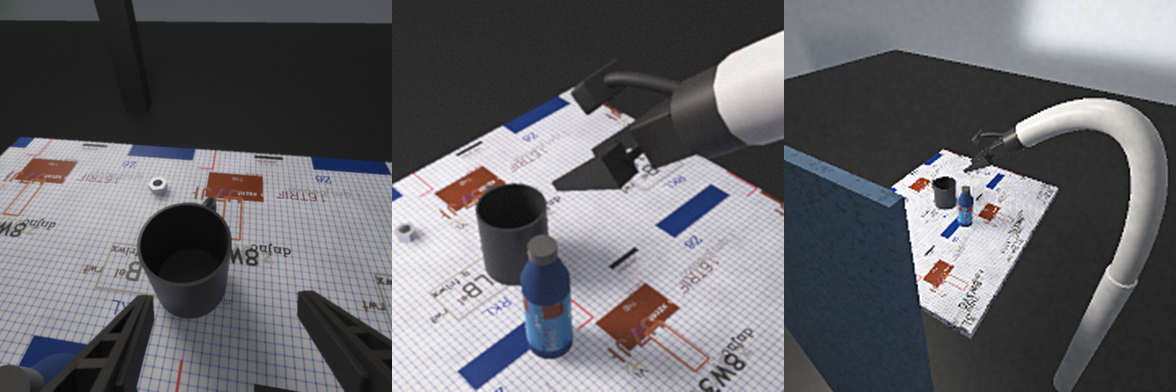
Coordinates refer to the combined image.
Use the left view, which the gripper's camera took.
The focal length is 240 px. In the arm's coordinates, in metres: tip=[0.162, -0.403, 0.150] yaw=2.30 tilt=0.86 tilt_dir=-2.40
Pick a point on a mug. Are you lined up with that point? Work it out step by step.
Mug: at (186, 257)
Going straight down, the gripper lands at: (216, 358)
Error right in the picture: about -0.032 m
Error up in the picture: about 0.107 m
Picture right, in the arm's axes = (cos(yaw), sin(yaw)) = (cos(2.30), sin(2.30)) = (-0.666, 0.746)
Picture up, in the arm's axes = (-sin(yaw), cos(yaw)) = (-0.746, -0.666)
Move = error right * picture right + error up * picture up = -0.032 * (-0.666, 0.746) + 0.107 * (-0.746, -0.666) = (-0.059, -0.095) m
Target = tip + move = (0.162, -0.403) + (-0.059, -0.095) = (0.103, -0.498) m
Length of the move = sqrt((-0.059)^2 + (-0.095)^2) = 0.112 m
Lined up (within 0.02 m)? 0.112 >= 0.02, so no
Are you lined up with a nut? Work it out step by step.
Nut: at (156, 183)
Going straight down, the gripper lands at: (216, 358)
Error right in the picture: about -0.083 m
Error up in the picture: about 0.238 m
Picture right, in the arm's axes = (cos(yaw), sin(yaw)) = (cos(2.30), sin(2.30)) = (-0.666, 0.746)
Picture up, in the arm's axes = (-sin(yaw), cos(yaw)) = (-0.746, -0.666)
Move = error right * picture right + error up * picture up = -0.083 * (-0.666, 0.746) + 0.238 * (-0.746, -0.666) = (-0.122, -0.220) m
Target = tip + move = (0.162, -0.403) + (-0.122, -0.220) = (0.040, -0.623) m
Length of the move = sqrt((-0.122)^2 + (-0.220)^2) = 0.252 m
Lined up (within 0.02 m)? 0.252 >= 0.02, so no
